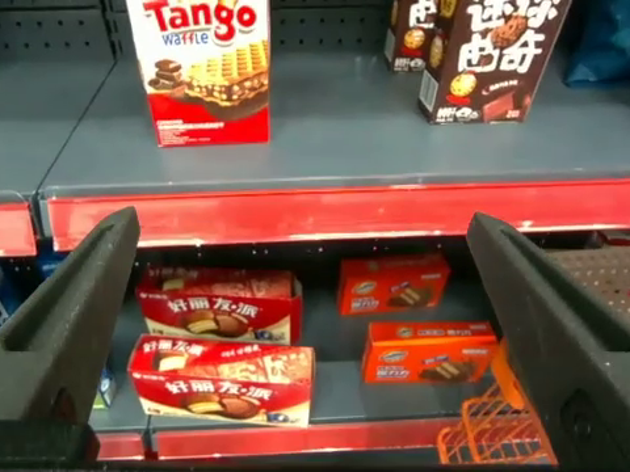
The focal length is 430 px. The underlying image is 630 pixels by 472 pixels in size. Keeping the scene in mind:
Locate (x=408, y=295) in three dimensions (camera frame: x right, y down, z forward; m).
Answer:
(0.155, 0.100, 0.733)

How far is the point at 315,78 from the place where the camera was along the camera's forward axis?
1.545 feet

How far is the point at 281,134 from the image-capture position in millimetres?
375

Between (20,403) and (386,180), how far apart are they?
29.8 centimetres

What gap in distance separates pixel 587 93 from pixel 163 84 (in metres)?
0.420

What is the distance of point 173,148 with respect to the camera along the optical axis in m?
0.353

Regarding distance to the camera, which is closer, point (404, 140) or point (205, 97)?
point (205, 97)

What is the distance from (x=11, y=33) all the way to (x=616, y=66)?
665 millimetres

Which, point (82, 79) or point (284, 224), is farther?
point (82, 79)

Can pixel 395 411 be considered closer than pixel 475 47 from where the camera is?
No

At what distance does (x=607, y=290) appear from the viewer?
38.4 cm

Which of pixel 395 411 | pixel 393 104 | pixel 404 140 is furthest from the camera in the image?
pixel 395 411

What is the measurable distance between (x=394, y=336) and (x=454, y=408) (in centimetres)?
14.6

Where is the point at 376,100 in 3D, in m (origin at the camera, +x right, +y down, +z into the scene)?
(0.060, -0.135, 0.433)

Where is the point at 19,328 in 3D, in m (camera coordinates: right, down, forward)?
(-0.055, 0.017, 0.074)

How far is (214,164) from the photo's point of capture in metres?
0.335

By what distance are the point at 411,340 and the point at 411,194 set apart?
12.35 inches

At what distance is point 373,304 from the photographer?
736 mm

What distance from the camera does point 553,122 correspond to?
412 mm

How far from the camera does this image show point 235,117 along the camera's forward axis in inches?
13.57

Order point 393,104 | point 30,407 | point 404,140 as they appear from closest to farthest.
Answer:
1. point 30,407
2. point 404,140
3. point 393,104

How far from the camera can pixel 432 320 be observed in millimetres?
736

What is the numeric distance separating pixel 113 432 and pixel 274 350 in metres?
0.260
